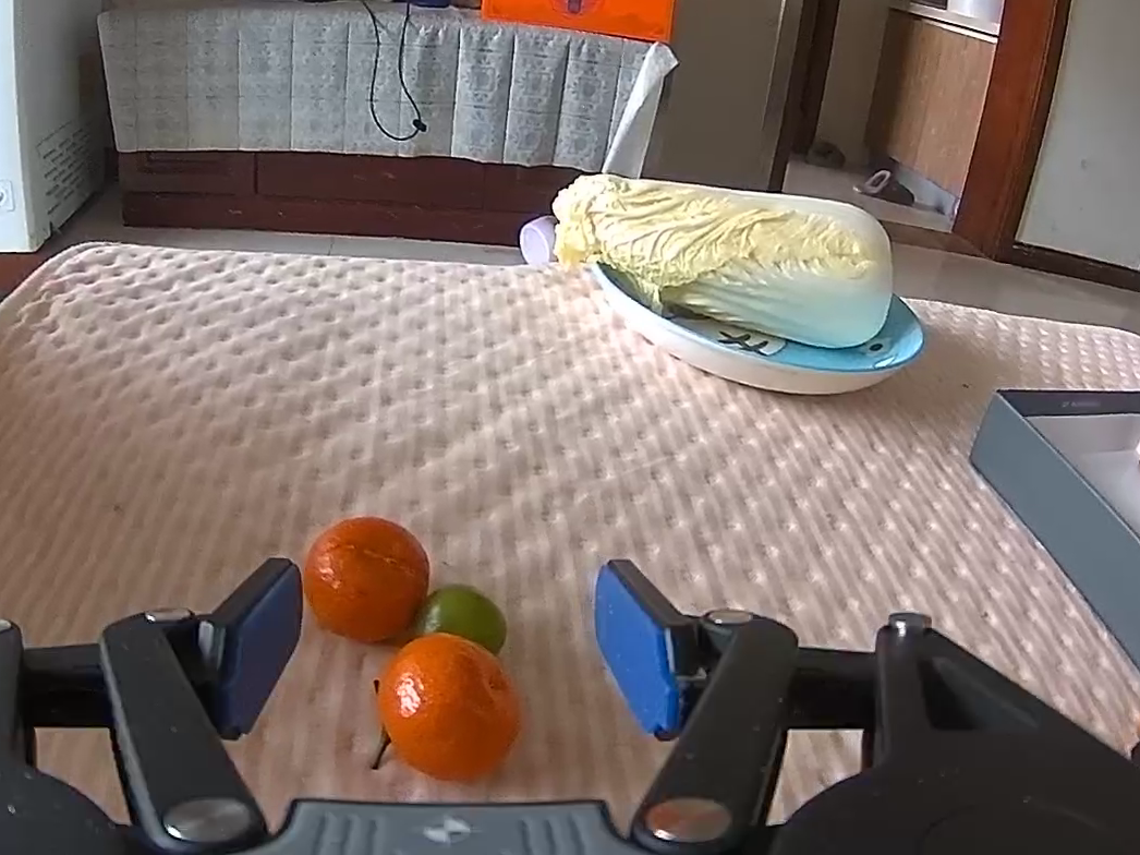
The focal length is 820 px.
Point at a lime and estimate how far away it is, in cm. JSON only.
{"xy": [467, 617], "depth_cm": 23.2}
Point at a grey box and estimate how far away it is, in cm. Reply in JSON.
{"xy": [1107, 512], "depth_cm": 26.3}
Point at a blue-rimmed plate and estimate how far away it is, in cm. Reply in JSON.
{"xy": [780, 364], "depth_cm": 37.4}
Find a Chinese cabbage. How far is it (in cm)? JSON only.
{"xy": [726, 255], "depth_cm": 42.1}
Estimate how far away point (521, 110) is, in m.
1.679
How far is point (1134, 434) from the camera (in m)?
0.373
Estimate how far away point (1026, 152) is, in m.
2.141
